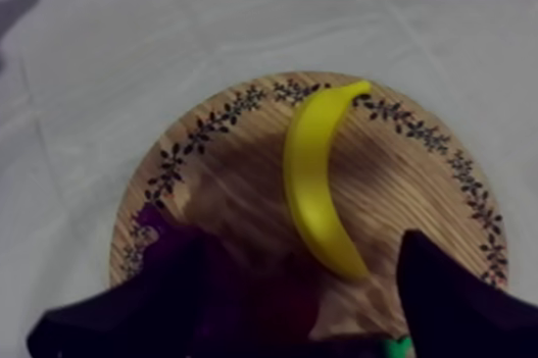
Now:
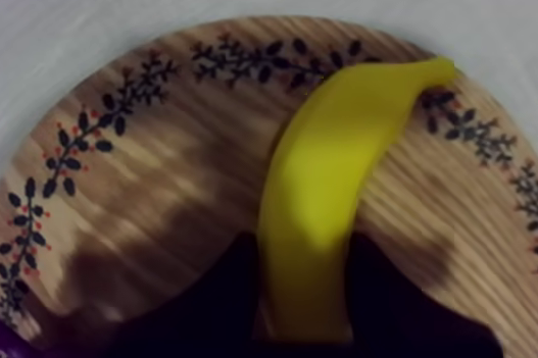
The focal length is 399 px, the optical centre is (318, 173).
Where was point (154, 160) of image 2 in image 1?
[251, 139]
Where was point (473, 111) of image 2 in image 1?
[421, 121]
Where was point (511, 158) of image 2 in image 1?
[447, 148]
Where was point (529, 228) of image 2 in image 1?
[462, 189]
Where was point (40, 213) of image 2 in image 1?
[180, 162]
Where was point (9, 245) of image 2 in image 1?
[156, 179]
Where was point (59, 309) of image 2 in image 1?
[182, 219]
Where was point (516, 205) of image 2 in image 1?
[451, 175]
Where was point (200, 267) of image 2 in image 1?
[271, 197]
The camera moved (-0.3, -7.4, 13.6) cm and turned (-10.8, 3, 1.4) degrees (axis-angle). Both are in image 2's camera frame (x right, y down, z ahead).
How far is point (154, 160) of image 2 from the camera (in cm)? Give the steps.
In image 1: (251, 139)
Lens distortion: too large to triangulate
Depth ~ 14.7 cm
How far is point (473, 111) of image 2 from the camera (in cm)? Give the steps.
In image 1: (421, 121)
Lens distortion: too large to triangulate
Depth ~ 16.7 cm
